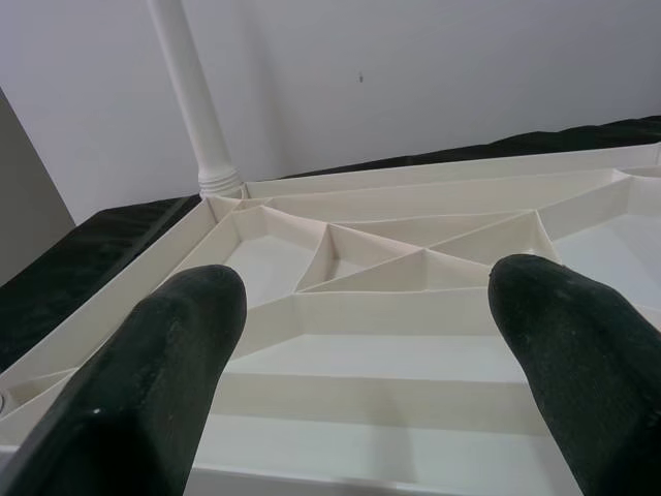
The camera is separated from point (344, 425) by 8 inches.
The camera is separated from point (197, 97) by 17 inches.
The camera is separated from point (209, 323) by 3 inches.
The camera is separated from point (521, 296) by 3 inches.
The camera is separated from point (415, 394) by 7 inches.
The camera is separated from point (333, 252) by 13 inches.
